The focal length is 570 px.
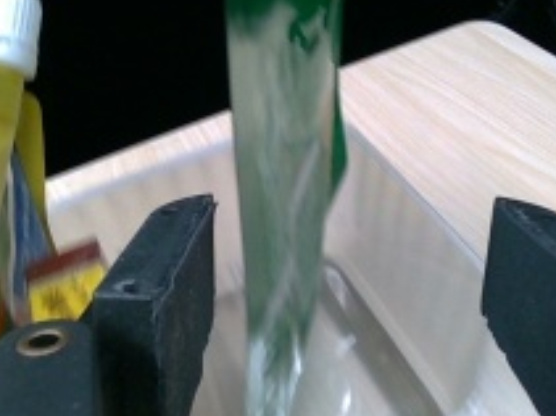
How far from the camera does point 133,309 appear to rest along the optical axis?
69mm

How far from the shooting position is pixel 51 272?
174 mm

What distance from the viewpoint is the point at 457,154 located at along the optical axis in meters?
0.38

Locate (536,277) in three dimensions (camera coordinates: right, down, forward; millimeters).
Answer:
(38, 10, 84)

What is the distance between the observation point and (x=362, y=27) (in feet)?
3.66

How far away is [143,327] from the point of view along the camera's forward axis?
0.07 metres

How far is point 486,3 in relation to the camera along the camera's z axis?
1.24 meters

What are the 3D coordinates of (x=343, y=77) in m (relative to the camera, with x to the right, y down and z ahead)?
(0.053, -0.104, 0.453)

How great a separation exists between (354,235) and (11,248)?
175 millimetres

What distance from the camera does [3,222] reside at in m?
0.16

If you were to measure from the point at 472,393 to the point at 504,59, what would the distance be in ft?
0.97

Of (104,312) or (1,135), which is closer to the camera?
(104,312)

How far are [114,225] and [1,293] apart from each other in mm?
106

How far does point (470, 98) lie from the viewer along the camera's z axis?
1.360 feet

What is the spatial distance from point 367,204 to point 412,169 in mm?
112

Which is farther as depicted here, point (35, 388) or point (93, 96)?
point (93, 96)

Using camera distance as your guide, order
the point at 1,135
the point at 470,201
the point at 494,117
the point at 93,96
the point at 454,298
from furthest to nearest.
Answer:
the point at 93,96 → the point at 494,117 → the point at 470,201 → the point at 454,298 → the point at 1,135

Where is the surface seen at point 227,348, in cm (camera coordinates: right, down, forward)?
(-2.5, 7.2, 29.5)

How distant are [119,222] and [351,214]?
0.370 ft

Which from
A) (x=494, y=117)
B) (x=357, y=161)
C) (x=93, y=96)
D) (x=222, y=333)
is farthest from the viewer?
(x=93, y=96)

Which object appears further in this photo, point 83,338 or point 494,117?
point 494,117

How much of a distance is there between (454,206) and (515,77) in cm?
14.8

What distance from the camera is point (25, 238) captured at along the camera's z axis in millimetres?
183
